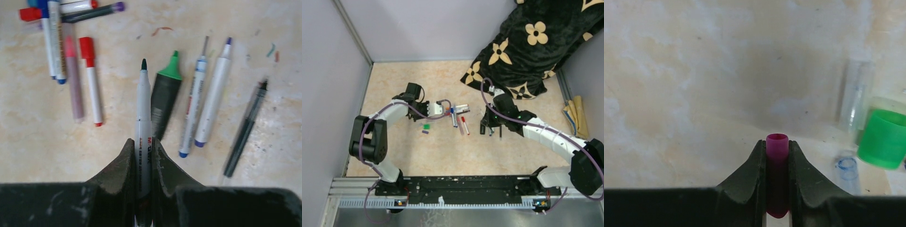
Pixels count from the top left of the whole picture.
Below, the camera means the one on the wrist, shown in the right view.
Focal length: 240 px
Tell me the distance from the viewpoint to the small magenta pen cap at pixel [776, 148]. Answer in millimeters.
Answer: Close to 110 mm.
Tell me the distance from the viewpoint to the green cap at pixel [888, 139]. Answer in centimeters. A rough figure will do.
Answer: About 13 cm.
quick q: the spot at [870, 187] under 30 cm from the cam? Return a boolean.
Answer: True
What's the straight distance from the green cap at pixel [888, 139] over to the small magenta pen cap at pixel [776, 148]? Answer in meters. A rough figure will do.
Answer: Around 0.07 m.
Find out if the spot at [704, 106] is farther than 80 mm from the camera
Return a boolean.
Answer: True
